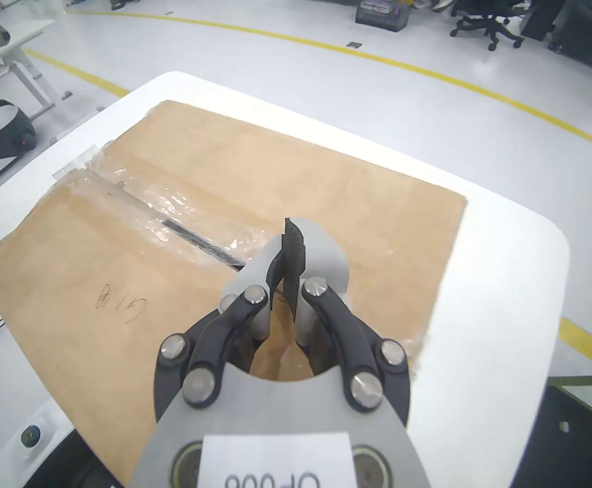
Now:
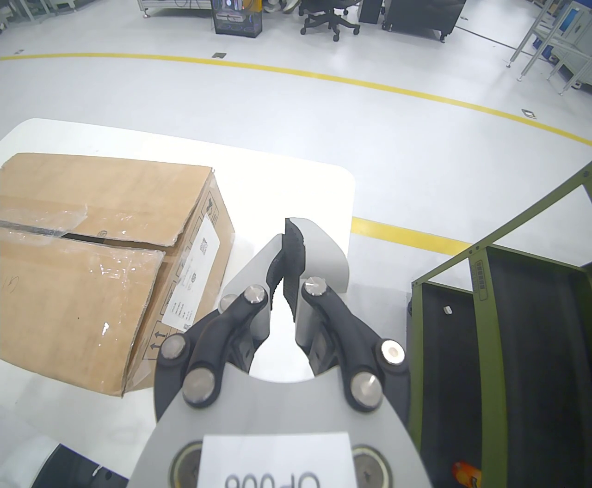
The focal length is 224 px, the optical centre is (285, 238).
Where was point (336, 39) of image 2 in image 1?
[491, 48]
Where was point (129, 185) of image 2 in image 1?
[323, 188]
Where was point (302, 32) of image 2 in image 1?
[452, 34]
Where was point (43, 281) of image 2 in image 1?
[172, 322]
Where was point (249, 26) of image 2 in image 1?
[393, 19]
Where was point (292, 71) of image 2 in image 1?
[432, 73]
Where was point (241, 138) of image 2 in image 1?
[358, 136]
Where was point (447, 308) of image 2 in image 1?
[563, 423]
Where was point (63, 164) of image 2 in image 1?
[225, 127]
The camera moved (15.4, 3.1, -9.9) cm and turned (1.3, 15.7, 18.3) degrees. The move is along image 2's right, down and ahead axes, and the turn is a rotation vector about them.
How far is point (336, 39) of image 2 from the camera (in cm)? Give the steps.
Match in image 1: (491, 48)
Lens distortion: too large to triangulate
Estimated depth ≈ 220.1 cm
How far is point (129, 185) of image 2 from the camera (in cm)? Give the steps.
Match in image 1: (323, 188)
Lens distortion: small
With the camera's turn undone = (323, 188) rotated by (-1.3, -15.7, -18.3) degrees = (245, 194)
Shift in x = 245 − 129 = 116 px
Pixels from centre = 245 − 285 = -40 px
Depth = (focal length × move right − pixels from centre × move ahead) / shift = (224 × 15.4 − (-40) × (-9.9)) / 116 = (3449.6 − 396) / 116 = 3053.6 / 116 = 26.3 cm
